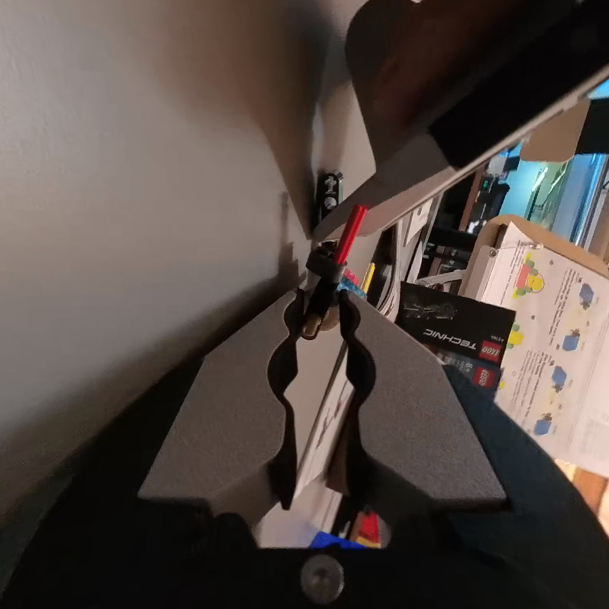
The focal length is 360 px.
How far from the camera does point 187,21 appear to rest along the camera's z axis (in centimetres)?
7.3

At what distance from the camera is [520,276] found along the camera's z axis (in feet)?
1.678

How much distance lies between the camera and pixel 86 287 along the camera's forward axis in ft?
0.224

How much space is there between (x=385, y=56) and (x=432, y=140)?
0.110ft

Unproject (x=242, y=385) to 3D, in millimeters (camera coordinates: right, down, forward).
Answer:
(-15, 20, 87)

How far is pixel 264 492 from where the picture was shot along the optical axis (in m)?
0.069

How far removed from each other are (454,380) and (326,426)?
0.252 m

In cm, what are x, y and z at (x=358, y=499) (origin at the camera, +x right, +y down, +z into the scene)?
(1.2, 4.2, 7.5)

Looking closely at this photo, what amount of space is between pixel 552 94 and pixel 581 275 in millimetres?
574

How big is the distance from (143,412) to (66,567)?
0.100ft

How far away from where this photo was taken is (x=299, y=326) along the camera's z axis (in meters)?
0.130

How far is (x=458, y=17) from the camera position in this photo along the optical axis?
0.093m

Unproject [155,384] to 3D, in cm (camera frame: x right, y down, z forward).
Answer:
(-3.7, 2.1, 9.2)

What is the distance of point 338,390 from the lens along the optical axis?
12.17 inches

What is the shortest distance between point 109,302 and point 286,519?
27.1 centimetres

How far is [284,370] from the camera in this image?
0.103 metres

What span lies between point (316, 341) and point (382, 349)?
0.117 metres

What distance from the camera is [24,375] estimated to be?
62 mm
